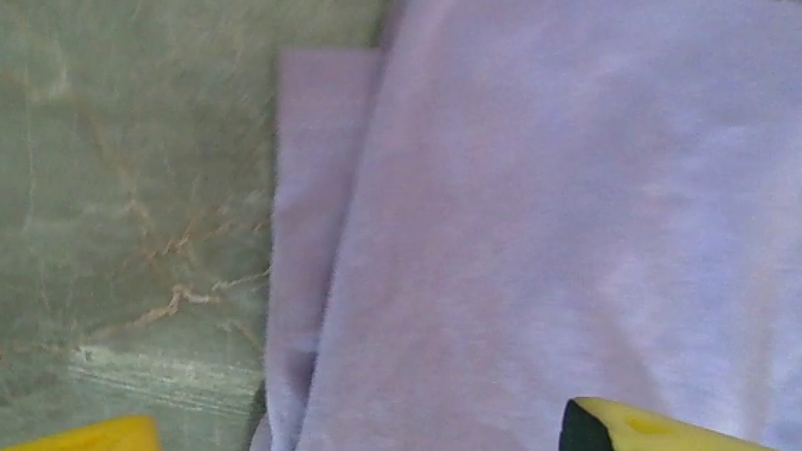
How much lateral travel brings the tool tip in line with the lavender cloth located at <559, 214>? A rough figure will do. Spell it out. Right sixty-two millimetres.
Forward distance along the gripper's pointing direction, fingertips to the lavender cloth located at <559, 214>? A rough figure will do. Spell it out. Eighty-six millimetres.
